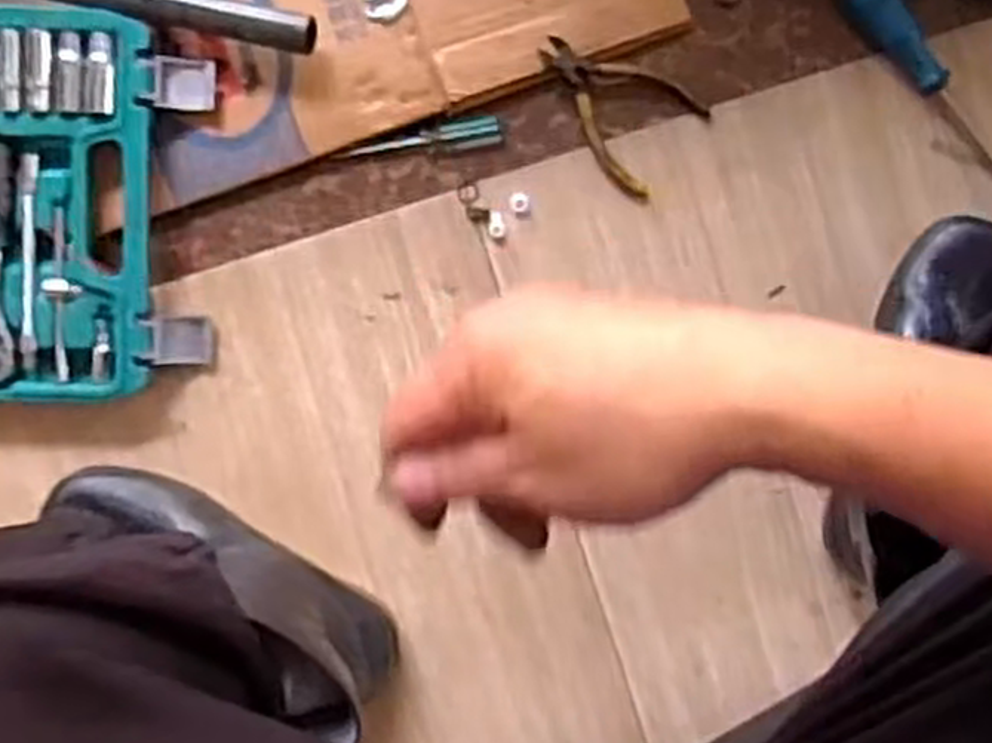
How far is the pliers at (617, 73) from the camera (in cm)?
76.9
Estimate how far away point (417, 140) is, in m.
0.775
